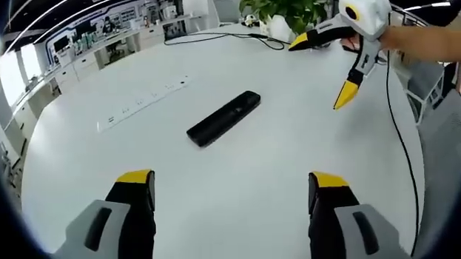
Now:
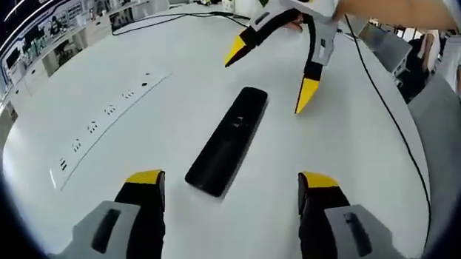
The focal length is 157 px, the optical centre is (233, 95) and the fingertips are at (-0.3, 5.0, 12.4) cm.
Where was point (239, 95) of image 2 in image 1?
[239, 95]
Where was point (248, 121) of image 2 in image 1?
[241, 110]
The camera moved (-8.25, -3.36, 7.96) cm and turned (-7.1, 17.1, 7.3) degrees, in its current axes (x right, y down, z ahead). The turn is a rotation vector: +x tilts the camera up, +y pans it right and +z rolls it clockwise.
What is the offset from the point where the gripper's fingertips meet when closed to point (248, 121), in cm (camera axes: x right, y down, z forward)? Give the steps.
Same point in image 1: (241, 110)
Lens distortion: small
With the camera's turn undone = (241, 110) rotated by (7.1, -17.1, -7.3) degrees = (194, 92)
Shift in x = 194 - 248 = -54 px
Pixels from centre = 194 - 233 = -39 px
Depth = (focal length * move right - pixels from centre * move ahead) / shift = (157 * (-8.25) - (-39) * 7.96) / (-54) = (-1295.25 - (-310.44)) / (-54) = -984.81 / (-54) = 18.2 cm
Right of the camera = (x - centre x) * depth / focal length = (248 - 233) * 18.2 / 157 = 1.7 cm
Down from the camera = (y - centre y) * depth / focal length = (121 - 95) * 18.2 / 157 = 3.0 cm
From the fingertips = (right, down, depth) - fingertips = (1.7, 3.0, 18.2) - (-0.3, 5.0, 12.4) = (2.0, -2.0, 5.8) cm
Between the fingers? no
